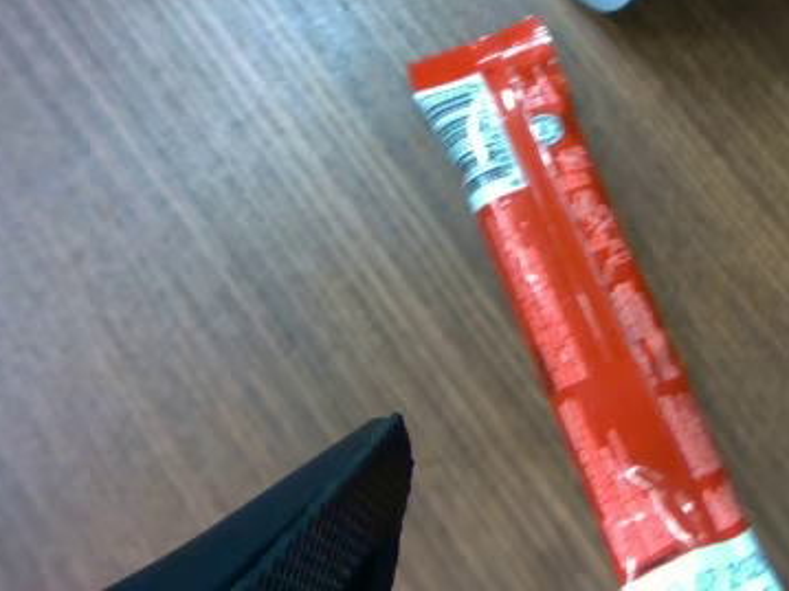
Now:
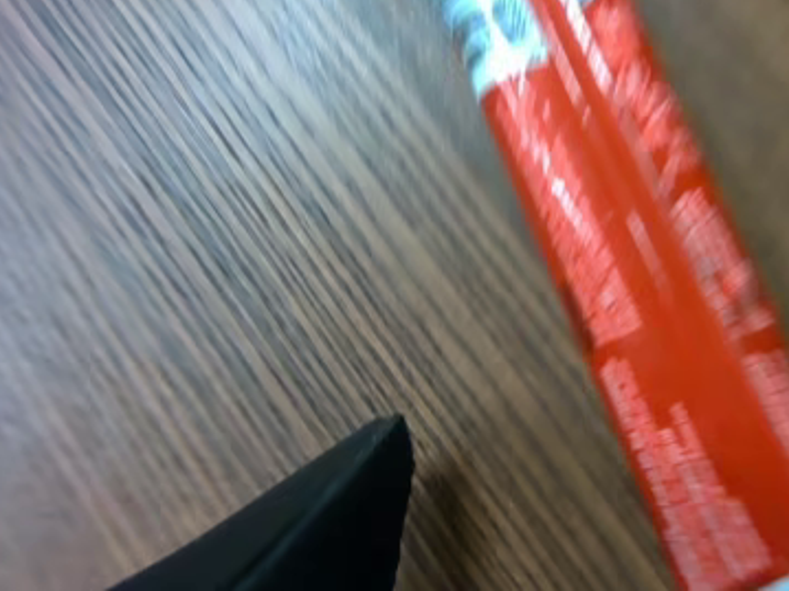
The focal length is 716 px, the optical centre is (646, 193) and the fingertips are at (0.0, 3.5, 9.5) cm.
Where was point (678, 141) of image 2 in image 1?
[616, 246]
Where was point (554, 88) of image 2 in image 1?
[529, 206]
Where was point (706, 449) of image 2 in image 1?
[632, 461]
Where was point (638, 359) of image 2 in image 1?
[585, 399]
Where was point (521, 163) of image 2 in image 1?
[505, 260]
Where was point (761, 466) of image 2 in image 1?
[670, 473]
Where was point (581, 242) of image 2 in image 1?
[546, 318]
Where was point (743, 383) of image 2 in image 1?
[659, 416]
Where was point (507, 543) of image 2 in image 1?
[492, 532]
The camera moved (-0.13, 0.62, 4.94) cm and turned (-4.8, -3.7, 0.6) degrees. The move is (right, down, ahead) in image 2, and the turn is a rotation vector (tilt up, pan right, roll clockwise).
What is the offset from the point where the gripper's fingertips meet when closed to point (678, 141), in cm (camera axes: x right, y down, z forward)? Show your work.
Same point in image 1: (616, 246)
Lens distortion: small
Without the rotation = (616, 246) rotated by (4.8, 3.7, -0.6) degrees = (663, 186)
Disparity in y = 186 − 141 = 45 px
Pixels from centre = 186 − 193 = -7 px
Depth = (focal length × move down − pixels from centre × move ahead) ÷ disparity = (716 × 0.62 − (-7) × 4.94) ÷ 45 = (443.92 − (-34.58)) ÷ 45 = 478.5 ÷ 45 = 10.6 cm
Right of the camera = (x − centre x) × depth ÷ focal length = (678 − 646) × 10.6 ÷ 716 = 0.5 cm
Down from the camera = (y − centre y) × depth ÷ focal length = (141 − 193) × 10.6 ÷ 716 = -0.8 cm
From the fingertips = (right, down, depth) − fingertips = (0.5, -0.8, 10.6) − (0.0, 3.5, 9.5) = (0.5, -4.3, 1.1) cm
Between the fingers? no
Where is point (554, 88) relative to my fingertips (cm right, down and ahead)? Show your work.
Same point in image 1: (529, 206)
Lens distortion: small
Without the rotation = (529, 206) rotated by (4.8, 3.7, -0.6) degrees = (576, 147)
Disparity in y = 147 − 88 = 59 px
Pixels from centre = 147 − 193 = -46 px
Depth = (focal length × move down − pixels from centre × move ahead) ÷ disparity = (716 × 0.62 − (-46) × 4.94) ÷ 59 = (443.92 − (-227.24)) ÷ 59 = 671.16 ÷ 59 = 11.4 cm
Right of the camera = (x − centre x) × depth ÷ focal length = (554 − 646) × 11.4 ÷ 716 = -1.5 cm
Down from the camera = (y − centre y) × depth ÷ focal length = (88 − 193) × 11.4 ÷ 716 = -1.7 cm
From the fingertips = (right, down, depth) − fingertips = (-1.5, -1.7, 11.4) − (0.0, 3.5, 9.5) = (-1.5, -5.2, 1.9) cm
Between the fingers? no
